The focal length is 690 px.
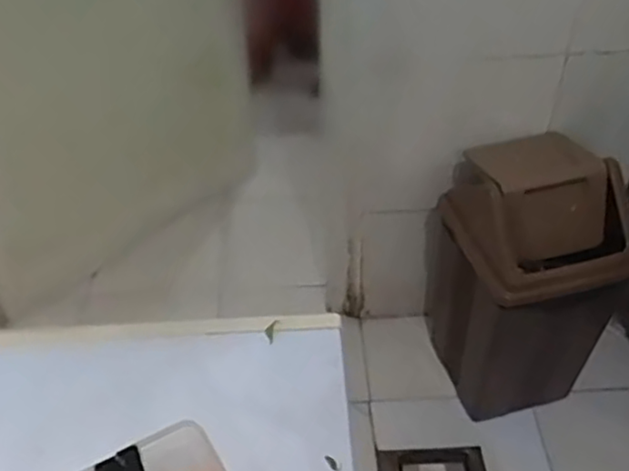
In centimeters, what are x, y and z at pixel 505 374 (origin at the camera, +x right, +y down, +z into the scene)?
(42.0, 30.5, 152.4)

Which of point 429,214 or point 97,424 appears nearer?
point 97,424

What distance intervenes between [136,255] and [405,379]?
1.063 meters

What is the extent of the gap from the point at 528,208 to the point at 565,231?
98 mm

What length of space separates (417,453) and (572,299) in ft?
1.785

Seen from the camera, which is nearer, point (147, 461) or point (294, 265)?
point (147, 461)

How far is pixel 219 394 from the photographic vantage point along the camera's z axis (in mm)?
690

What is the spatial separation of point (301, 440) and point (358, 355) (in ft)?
4.074

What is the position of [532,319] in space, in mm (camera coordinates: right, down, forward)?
(429, 166, 1364)

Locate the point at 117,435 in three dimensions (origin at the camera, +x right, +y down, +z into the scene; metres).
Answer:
(-0.191, 0.194, 0.664)

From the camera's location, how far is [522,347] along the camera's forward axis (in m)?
1.444

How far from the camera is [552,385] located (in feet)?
5.129

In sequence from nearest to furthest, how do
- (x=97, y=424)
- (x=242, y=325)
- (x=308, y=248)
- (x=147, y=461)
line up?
(x=147, y=461), (x=97, y=424), (x=242, y=325), (x=308, y=248)

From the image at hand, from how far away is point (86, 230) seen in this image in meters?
2.412

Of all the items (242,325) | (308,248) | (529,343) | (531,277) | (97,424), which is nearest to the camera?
(97,424)

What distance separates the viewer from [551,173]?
1321 mm

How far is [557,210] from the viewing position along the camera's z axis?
135.6 centimetres

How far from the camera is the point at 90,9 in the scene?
208.1cm

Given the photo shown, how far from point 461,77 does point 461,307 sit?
0.501 meters

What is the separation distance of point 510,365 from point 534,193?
0.397m

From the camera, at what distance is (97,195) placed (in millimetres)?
2362

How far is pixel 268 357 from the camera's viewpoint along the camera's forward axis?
2.419 feet

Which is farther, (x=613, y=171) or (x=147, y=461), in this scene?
(x=613, y=171)
